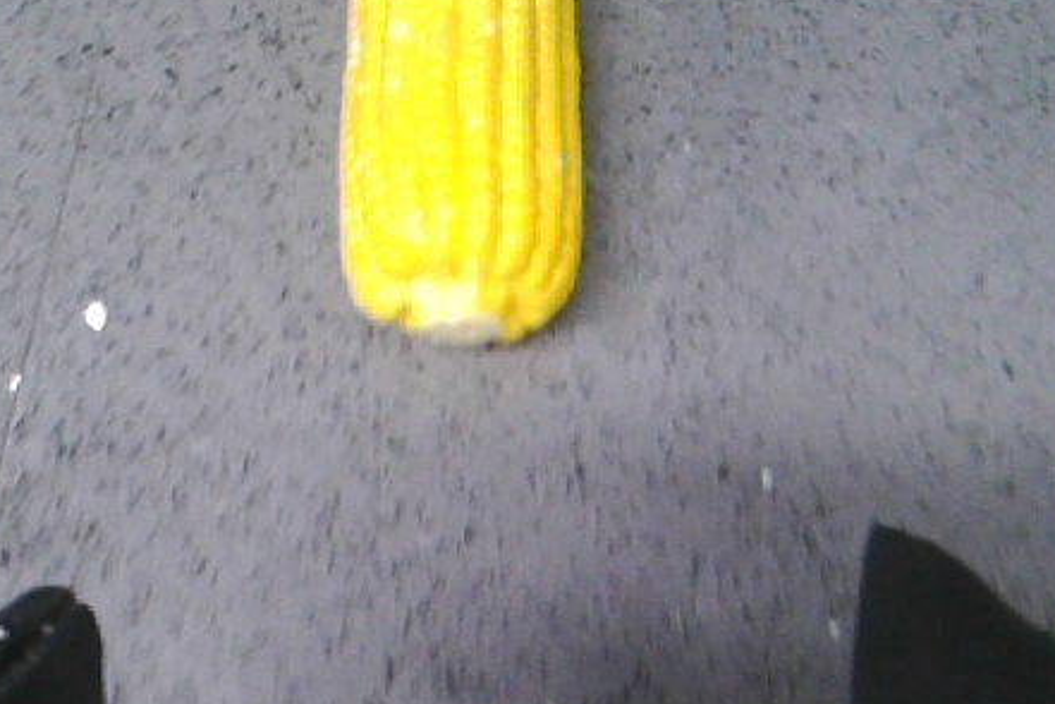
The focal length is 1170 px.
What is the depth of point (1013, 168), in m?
0.279
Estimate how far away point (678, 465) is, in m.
0.254
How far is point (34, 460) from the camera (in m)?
0.255
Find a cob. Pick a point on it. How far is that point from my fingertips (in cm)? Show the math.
Where the fingertips would meet: pixel (494, 664), depth ≈ 11.7 cm
Cob: pixel (462, 142), depth ≈ 23.2 cm
Forward = object depth - fingertip depth = 23.2 - 11.7 = 11.5 cm
Right of the fingertips ≈ -0.3 cm
Down from the fingertips ≈ -7.1 cm
Total distance = sqrt(forward^2 + right^2 + down^2) = sqrt(11.5^2 + (-0.3)^2 + (-7.1)^2) = 13.5 cm
